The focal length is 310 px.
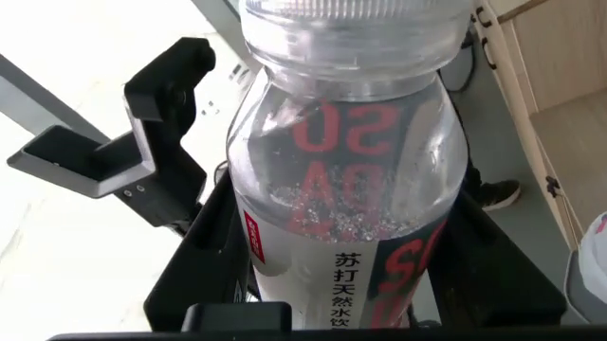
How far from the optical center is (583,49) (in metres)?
0.590

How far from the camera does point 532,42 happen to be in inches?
24.27

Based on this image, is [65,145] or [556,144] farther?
[556,144]

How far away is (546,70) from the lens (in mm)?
650

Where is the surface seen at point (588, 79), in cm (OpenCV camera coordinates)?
(59.2, -18.6, 64.0)

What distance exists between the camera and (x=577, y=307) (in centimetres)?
97.7

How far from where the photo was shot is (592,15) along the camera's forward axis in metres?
0.540

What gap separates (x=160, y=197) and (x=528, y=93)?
78.7 cm

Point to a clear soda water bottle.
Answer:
(351, 189)

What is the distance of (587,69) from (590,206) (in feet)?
0.968

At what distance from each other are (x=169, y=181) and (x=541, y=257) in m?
1.360

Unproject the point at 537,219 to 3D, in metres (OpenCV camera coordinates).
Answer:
(0.954, 0.207, 1.251)

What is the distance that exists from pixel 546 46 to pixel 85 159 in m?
0.803

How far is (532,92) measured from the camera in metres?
0.689

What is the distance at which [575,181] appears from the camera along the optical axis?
0.574 meters

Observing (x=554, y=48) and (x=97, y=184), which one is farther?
(x=554, y=48)

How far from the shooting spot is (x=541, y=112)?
721mm
